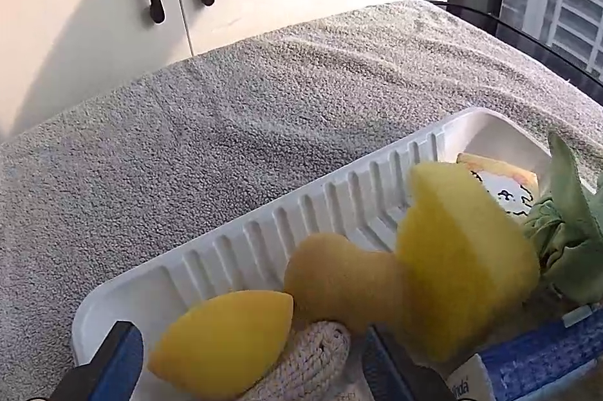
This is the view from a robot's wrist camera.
Sliding the lemon-shaped yellow sponge near x=220, y=351 toward the tan gourd-shaped sponge near x=343, y=280? Push it left or right, as the camera sees it?
A. left
B. right
B
If you crop this photo from the top edge downward, is the lemon-shaped yellow sponge near x=220, y=351 the last of the two to be cut away, compared with the big yellow sponge block near x=458, y=260?
A. no
B. yes
B
To set a cup at the far left of the pair in the image, next to which object should it go, the tan gourd-shaped sponge near x=343, y=280 or the lemon-shaped yellow sponge near x=220, y=351?
A. the lemon-shaped yellow sponge
B. the tan gourd-shaped sponge
A
To put the big yellow sponge block near x=458, y=260 dead centre, is aiming the camera a bit more to the right the correct fix?
A. yes
B. no
A
